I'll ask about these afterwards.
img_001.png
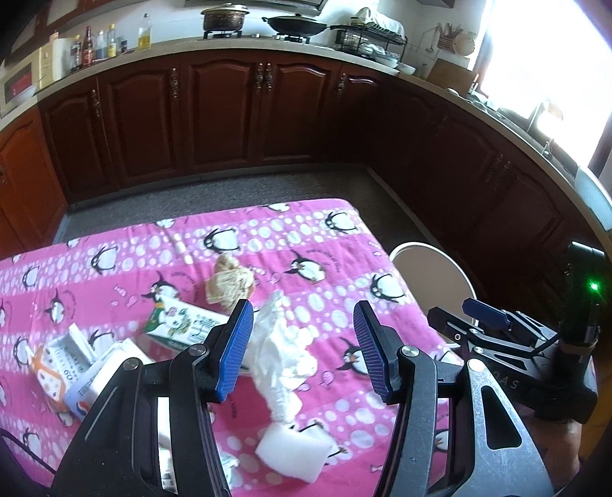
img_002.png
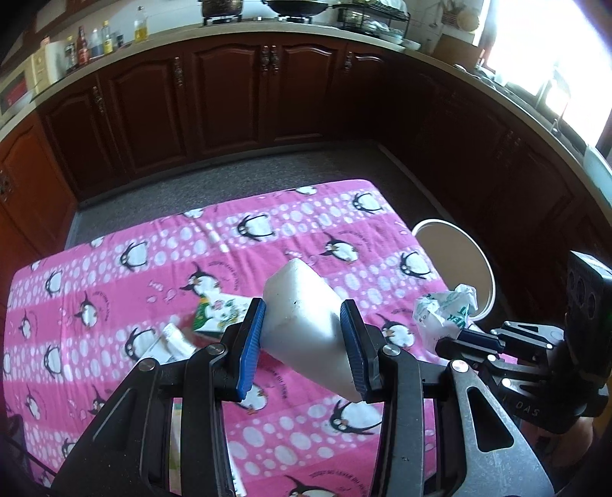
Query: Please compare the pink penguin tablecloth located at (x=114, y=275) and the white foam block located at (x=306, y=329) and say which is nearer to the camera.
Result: the white foam block
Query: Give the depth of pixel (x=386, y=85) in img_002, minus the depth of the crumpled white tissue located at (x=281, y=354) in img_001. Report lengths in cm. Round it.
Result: 97cm
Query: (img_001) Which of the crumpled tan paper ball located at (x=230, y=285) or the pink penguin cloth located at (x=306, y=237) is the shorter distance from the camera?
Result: the crumpled tan paper ball
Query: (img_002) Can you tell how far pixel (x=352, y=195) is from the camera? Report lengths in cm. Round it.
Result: around 40cm
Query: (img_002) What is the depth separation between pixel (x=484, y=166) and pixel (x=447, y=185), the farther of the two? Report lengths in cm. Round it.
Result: around 27cm
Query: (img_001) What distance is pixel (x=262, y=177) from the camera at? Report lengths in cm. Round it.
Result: around 138cm
